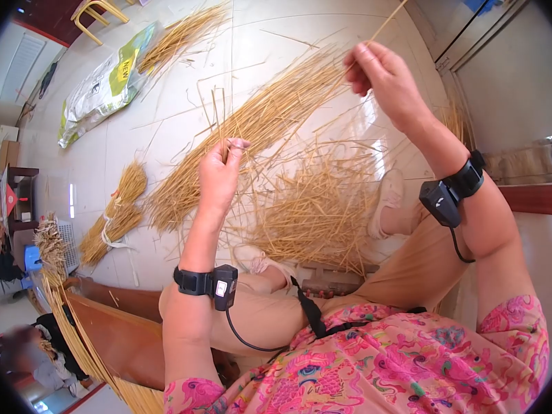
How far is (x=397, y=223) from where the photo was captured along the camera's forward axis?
0.48 metres

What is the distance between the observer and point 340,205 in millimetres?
669

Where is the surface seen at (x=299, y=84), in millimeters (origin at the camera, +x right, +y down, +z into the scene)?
(82, -435, 661)

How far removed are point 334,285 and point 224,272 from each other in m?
0.36

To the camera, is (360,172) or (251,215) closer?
(360,172)

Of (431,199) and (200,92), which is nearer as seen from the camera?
(431,199)

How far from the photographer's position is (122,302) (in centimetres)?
75.8

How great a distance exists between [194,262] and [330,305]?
1.065ft

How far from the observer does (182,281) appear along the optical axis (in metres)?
0.27

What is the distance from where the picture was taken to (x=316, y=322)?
357mm

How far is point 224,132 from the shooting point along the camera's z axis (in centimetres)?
70.1

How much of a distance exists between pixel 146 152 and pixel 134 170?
4.40 inches

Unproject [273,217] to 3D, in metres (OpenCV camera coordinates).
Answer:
(-0.008, 0.033, 0.707)

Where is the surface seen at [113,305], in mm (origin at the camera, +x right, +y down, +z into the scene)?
(-823, 505, 749)

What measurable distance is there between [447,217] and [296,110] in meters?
0.61

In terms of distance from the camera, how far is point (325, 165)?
2.220 feet

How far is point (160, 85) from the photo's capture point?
2.541 feet

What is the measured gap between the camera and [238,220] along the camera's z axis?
739 mm

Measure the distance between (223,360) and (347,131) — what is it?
985 millimetres

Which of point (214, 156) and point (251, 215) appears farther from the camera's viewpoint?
point (251, 215)

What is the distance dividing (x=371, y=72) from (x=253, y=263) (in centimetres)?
62.6

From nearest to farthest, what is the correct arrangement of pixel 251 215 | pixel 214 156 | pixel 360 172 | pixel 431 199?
pixel 431 199, pixel 214 156, pixel 360 172, pixel 251 215

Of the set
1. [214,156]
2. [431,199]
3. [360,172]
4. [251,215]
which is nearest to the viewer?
[431,199]
